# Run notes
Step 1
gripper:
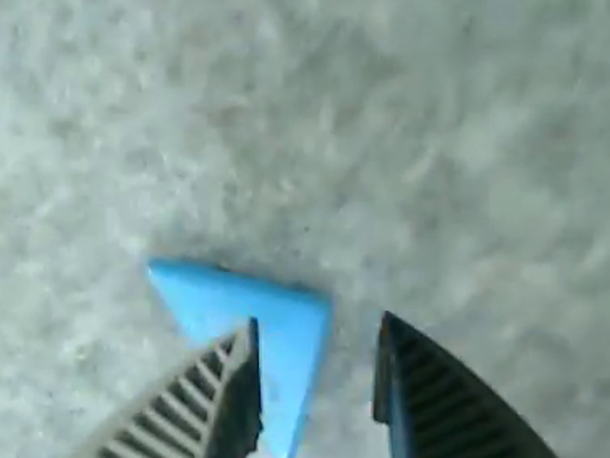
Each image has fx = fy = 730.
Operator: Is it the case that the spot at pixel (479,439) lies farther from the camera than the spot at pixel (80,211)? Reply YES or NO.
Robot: NO
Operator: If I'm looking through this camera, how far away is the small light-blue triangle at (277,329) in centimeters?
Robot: From where the picture was taken, the small light-blue triangle at (277,329) is about 12.8 cm away.
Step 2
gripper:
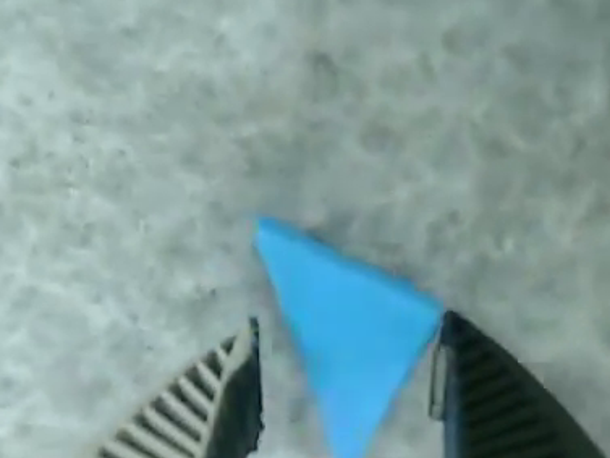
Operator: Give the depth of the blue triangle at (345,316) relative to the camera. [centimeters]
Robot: In this image, the depth of the blue triangle at (345,316) is roughly 11.5 cm.
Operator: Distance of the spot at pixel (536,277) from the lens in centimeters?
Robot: The distance from the camera to the spot at pixel (536,277) is 11.7 cm.
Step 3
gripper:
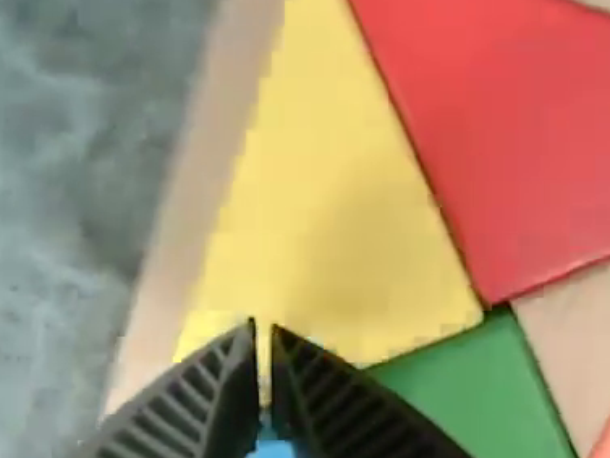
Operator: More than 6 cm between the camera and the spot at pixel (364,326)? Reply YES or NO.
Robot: YES
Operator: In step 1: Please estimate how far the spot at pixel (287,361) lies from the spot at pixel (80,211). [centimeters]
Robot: In the real scene, the spot at pixel (287,361) and the spot at pixel (80,211) are separated by 4.5 cm, point to point.
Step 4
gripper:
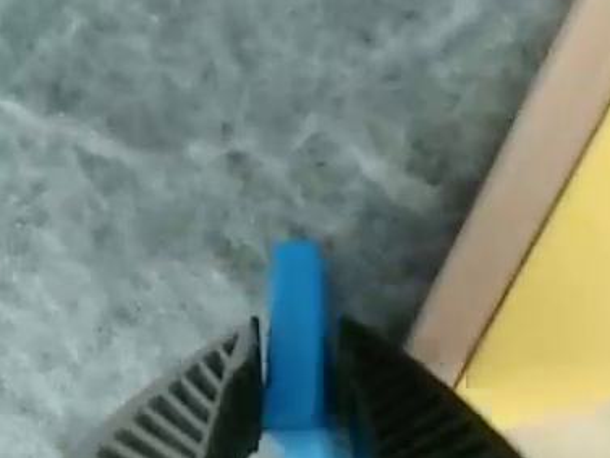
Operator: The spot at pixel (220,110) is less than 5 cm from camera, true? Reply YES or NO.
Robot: NO
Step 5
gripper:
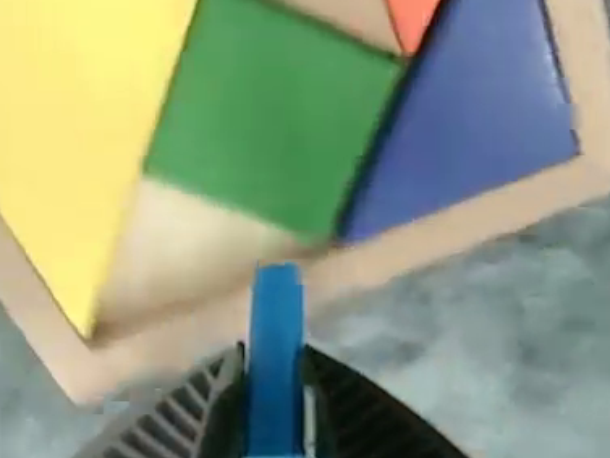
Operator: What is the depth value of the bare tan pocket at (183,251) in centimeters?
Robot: The bare tan pocket at (183,251) lies at roughly 14.3 cm from the camera.
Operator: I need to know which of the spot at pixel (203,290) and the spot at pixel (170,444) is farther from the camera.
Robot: In terms of distance to the camera, between the spot at pixel (203,290) and the spot at pixel (170,444) the larger belongs to the spot at pixel (203,290).
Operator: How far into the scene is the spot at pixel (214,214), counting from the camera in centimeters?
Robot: The spot at pixel (214,214) lies at roughly 14.1 cm from the camera.
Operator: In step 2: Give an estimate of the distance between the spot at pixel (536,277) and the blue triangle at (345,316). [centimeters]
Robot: The vector from the spot at pixel (536,277) to the blue triangle at (345,316) has a length of 3.1 cm.
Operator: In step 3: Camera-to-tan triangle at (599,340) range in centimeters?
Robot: The tan triangle at (599,340) sits 12.2 cm from the camera.
